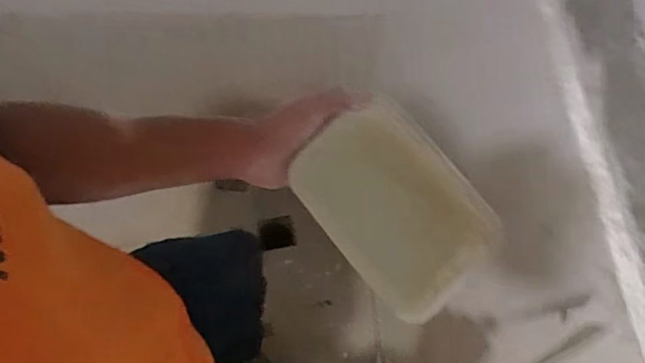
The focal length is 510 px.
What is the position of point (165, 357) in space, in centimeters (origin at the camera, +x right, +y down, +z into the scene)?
(-14.3, 16.0, 46.1)

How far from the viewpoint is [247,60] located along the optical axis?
1.16 metres

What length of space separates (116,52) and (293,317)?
0.83 m

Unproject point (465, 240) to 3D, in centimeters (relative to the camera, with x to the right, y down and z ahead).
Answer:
(12.9, 5.3, 45.6)

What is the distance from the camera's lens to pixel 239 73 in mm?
1180

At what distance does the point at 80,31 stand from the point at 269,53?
45.2cm

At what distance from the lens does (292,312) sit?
1438mm

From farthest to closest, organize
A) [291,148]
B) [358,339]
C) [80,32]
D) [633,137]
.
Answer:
[358,339] > [80,32] > [291,148] > [633,137]

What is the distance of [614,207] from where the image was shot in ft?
1.29

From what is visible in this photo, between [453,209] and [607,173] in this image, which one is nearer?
[607,173]

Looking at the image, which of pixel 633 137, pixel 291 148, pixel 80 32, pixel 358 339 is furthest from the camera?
pixel 358 339

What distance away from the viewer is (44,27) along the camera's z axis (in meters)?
1.19

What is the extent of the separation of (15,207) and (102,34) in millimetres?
1011

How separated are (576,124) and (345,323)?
1.09 metres

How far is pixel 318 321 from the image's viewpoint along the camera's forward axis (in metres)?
1.42

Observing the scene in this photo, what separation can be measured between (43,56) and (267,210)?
71.1 cm

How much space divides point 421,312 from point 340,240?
91 millimetres

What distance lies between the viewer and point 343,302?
1.43m

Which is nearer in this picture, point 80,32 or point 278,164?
point 278,164

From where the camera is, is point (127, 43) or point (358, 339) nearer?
point (127, 43)

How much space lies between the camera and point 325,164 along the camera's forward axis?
476 millimetres

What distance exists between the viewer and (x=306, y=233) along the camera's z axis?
4.892 ft

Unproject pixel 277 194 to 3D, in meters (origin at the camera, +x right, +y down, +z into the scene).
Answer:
(-0.134, 0.038, 1.517)
